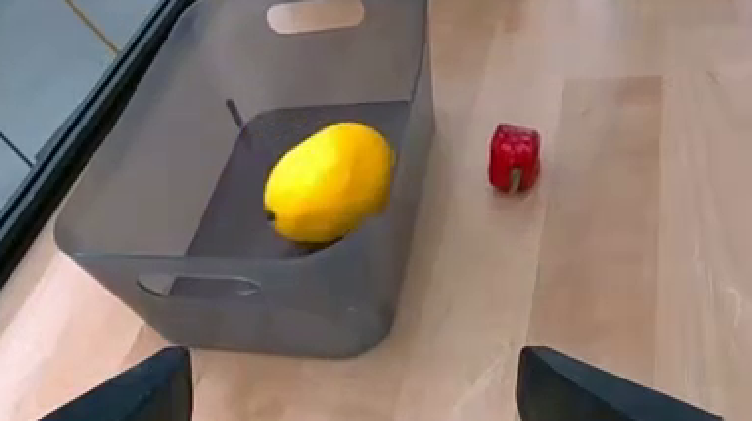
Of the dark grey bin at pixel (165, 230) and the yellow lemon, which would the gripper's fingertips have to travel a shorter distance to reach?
The yellow lemon.
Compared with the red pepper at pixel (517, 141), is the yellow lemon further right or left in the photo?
Left.
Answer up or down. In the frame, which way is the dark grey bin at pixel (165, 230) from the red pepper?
Down.
